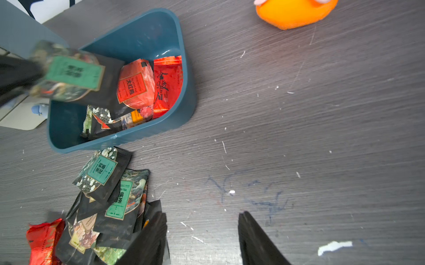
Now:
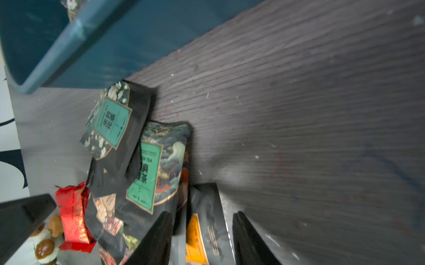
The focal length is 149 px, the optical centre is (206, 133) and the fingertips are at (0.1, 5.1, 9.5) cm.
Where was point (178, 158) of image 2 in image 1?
[141, 187]
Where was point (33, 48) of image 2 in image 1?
[64, 127]
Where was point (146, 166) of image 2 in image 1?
[122, 193]
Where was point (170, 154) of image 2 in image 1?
[137, 185]
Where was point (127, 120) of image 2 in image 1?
[113, 168]
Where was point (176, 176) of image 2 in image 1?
[139, 197]
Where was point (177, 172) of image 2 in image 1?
[140, 194]
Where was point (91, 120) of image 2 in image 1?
[85, 169]
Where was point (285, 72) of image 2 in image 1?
[189, 149]
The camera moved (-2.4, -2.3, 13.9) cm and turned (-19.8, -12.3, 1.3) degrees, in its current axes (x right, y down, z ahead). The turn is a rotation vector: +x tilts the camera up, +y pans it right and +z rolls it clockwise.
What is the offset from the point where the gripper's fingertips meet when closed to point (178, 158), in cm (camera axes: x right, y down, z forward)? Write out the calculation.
In image 1: (141, 187)
Lens distortion: small, but non-square pixels can throw off triangulation
Estimated depth ≈ 11.1 cm
Right of the camera ≈ -2.0 cm
Down from the camera ≈ 1.7 cm
From the fingertips = (right, down, depth) − fingertips = (-2.0, 1.7, 11.1) − (0.1, 5.1, 9.5) = (-2.1, -3.4, 1.6) cm
Between the fingers? no
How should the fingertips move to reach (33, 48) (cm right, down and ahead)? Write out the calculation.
In image 1: (64, 127)
Lens distortion: small
With the camera's turn undone = (64, 127) rotated by (19.8, 12.3, -1.3) degrees = (108, 81)
Shift in x = 108 − 33 = 75 px
Pixels from centre = 108 − 206 = -98 px
Depth = (focal length × move right − pixels from centre × move ahead) / shift = (149 × (-2.4) − (-98) × 13.9) / 75 = (-357.6 − (-1362.2)) / 75 = 1004.6 / 75 = 13.4 cm
Right of the camera ≈ -15.6 cm
Down from the camera ≈ -7.2 cm
From the fingertips = (right, down, depth) − fingertips = (-15.6, -7.2, 13.4) − (0.1, 5.1, 9.5) = (-15.7, -12.3, 3.9) cm
Between the fingers? no
